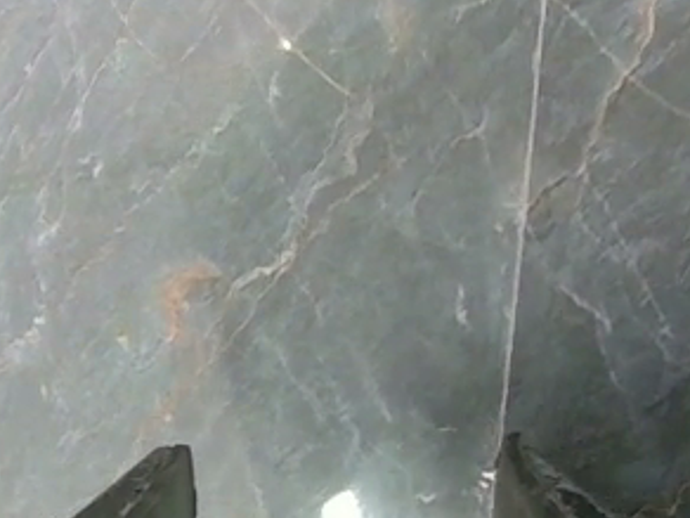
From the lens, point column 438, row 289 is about 6.5 inches away.
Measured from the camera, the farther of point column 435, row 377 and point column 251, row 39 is point column 251, row 39.
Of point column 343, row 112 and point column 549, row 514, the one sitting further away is point column 343, row 112.
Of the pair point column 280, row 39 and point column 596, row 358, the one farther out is point column 280, row 39.
